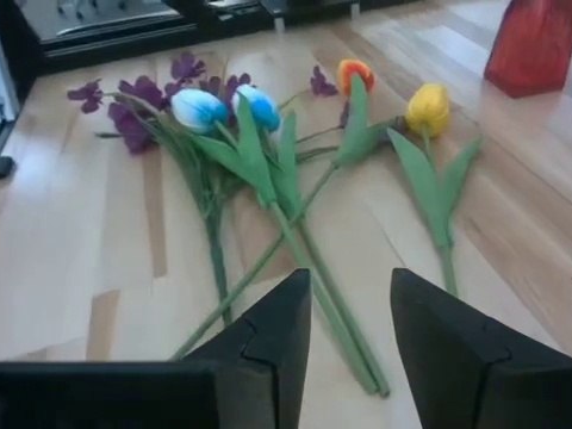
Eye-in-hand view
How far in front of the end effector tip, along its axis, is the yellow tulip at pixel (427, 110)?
20.5 cm
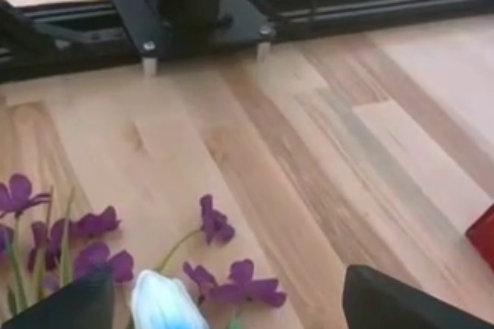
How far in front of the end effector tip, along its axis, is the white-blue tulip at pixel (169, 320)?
9.7 cm
